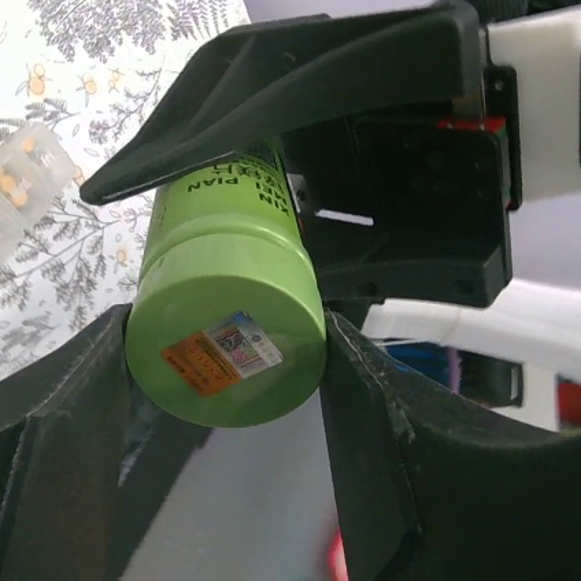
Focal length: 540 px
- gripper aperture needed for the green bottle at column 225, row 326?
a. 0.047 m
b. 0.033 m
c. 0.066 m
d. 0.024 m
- a
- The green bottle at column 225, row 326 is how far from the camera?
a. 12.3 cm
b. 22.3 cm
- a
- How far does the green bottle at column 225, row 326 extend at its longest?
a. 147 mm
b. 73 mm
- b
